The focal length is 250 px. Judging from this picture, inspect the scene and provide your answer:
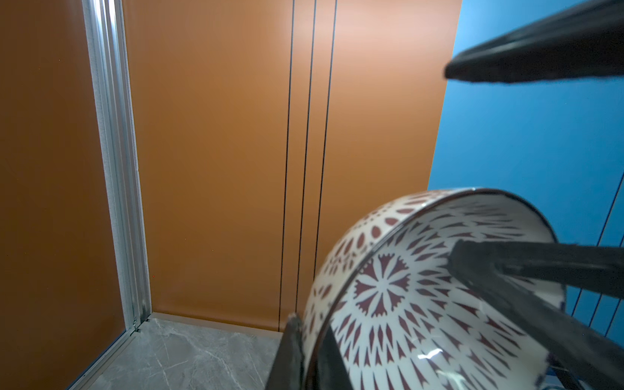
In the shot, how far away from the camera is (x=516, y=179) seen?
1.537 feet

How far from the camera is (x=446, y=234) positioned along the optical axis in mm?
120

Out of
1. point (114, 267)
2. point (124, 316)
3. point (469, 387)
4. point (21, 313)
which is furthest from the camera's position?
point (124, 316)

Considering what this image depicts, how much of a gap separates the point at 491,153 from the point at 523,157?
55 millimetres

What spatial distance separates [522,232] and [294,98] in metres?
0.42

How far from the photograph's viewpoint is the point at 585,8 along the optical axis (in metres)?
0.05

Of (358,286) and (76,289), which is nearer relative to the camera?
(358,286)

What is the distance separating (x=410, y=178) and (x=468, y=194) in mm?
426

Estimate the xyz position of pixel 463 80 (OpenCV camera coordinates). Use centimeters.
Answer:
(3.6, -2.6, 6.0)

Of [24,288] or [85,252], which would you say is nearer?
[24,288]

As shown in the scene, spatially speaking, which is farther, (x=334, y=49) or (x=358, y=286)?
(x=334, y=49)

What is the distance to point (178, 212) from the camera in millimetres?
553

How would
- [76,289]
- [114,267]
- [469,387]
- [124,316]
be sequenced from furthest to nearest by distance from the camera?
[124,316], [114,267], [76,289], [469,387]

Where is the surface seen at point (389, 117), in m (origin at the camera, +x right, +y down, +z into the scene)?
(0.140, -0.134, 0.461)

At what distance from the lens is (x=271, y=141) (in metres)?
0.49

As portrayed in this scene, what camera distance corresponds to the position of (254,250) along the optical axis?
0.56m

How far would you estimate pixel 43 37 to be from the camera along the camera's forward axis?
1.206 ft

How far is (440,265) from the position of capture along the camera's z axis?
12.9 cm

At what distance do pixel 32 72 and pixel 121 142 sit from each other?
159 mm

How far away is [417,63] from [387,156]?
0.16 meters

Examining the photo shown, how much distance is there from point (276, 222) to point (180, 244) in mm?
233

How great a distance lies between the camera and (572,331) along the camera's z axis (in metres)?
0.07

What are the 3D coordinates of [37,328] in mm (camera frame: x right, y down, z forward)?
(-443, 202, 406)
